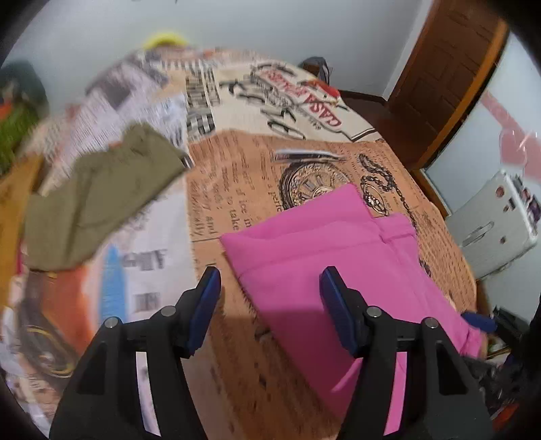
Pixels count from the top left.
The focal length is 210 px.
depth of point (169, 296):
0.134 metres.
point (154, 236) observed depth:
0.159 metres.
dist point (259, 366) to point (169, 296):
0.081 metres.
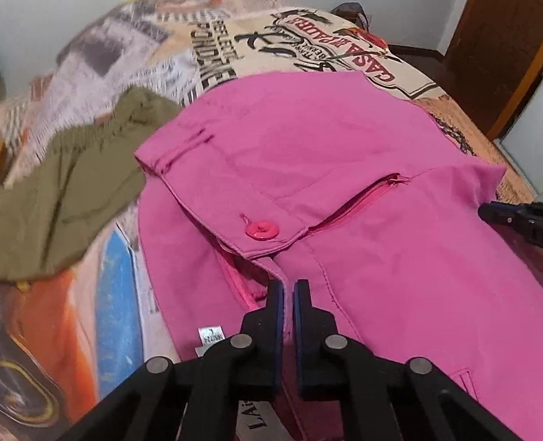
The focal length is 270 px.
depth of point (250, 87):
0.233 metres.
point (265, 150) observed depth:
0.186 metres.
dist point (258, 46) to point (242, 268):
0.413 metres.
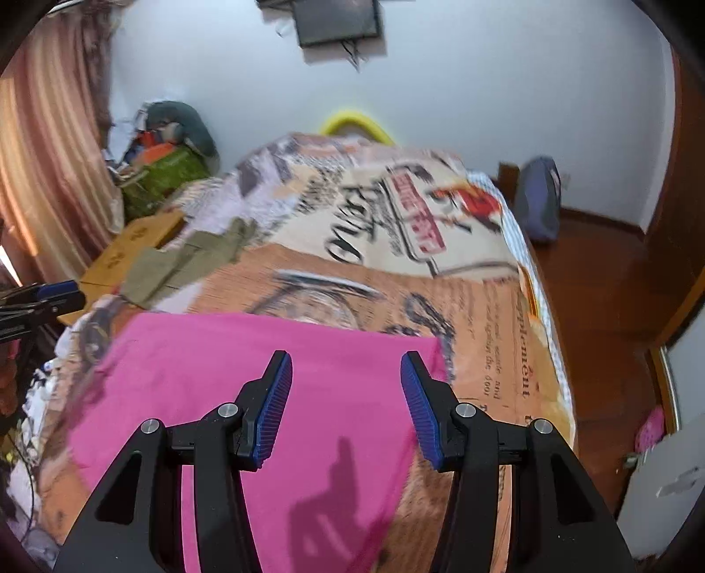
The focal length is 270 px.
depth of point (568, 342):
0.768 metres.
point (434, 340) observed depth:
0.247 metres.
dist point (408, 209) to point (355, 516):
0.419 metres.
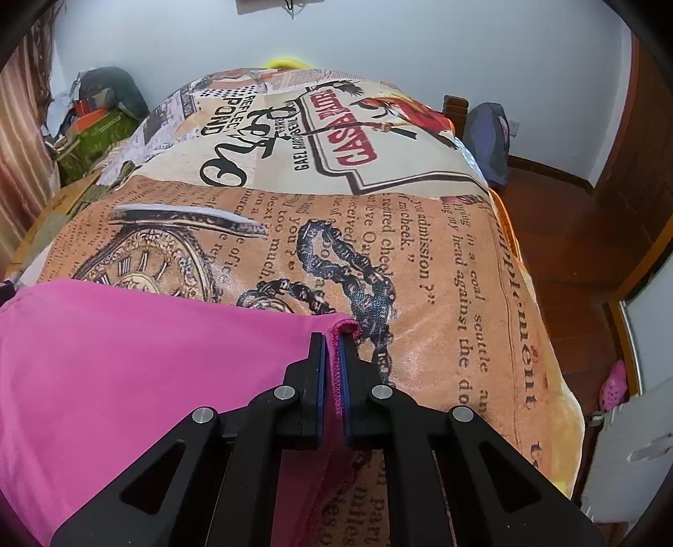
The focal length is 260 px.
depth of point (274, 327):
0.110 metres.
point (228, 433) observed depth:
0.062 metres.
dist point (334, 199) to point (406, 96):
0.306 metres.
